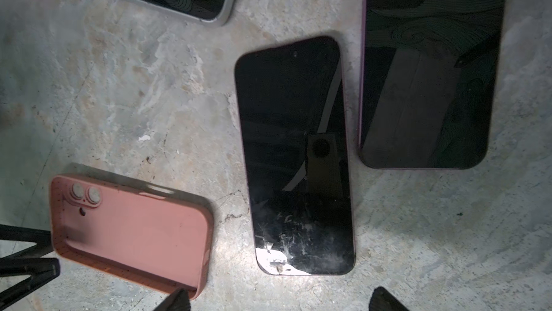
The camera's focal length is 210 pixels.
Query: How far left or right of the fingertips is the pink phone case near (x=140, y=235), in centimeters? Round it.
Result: 12 centimeters to the left
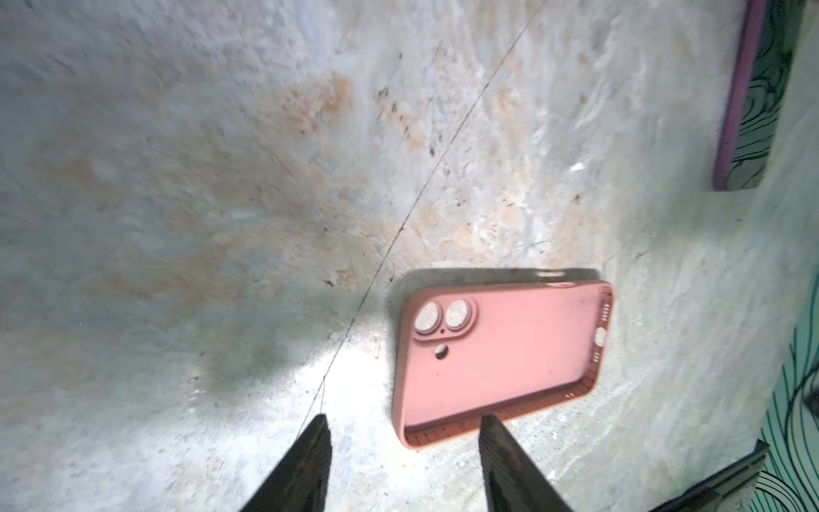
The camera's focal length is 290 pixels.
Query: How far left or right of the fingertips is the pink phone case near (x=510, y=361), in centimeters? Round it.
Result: 6 centimeters to the right
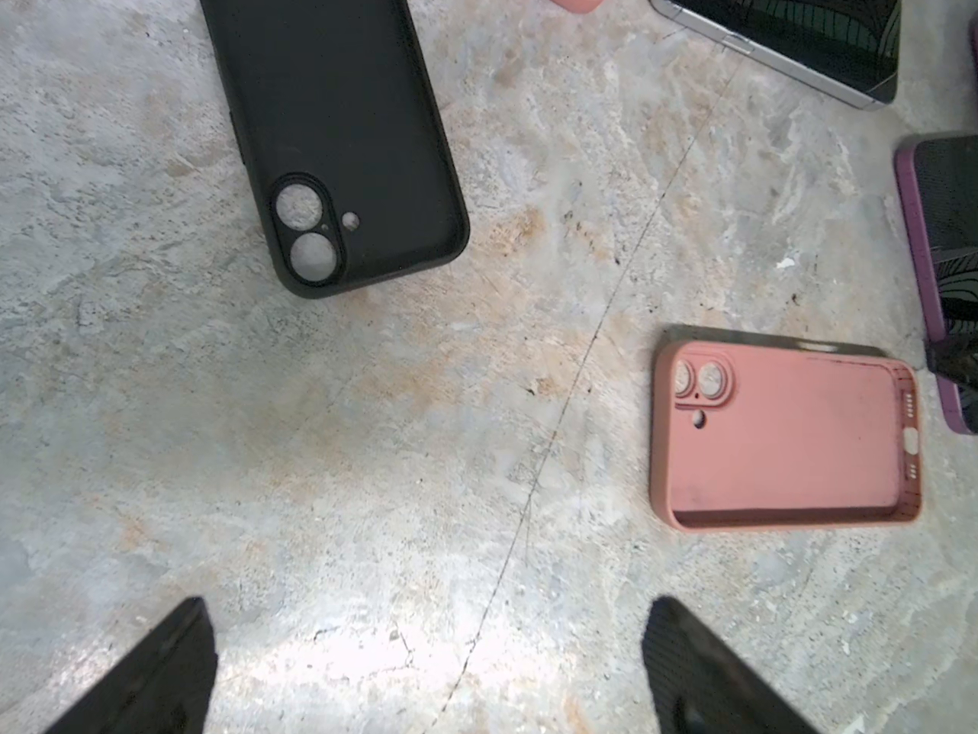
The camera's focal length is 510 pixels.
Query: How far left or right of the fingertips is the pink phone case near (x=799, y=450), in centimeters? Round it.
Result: 18 centimeters to the right
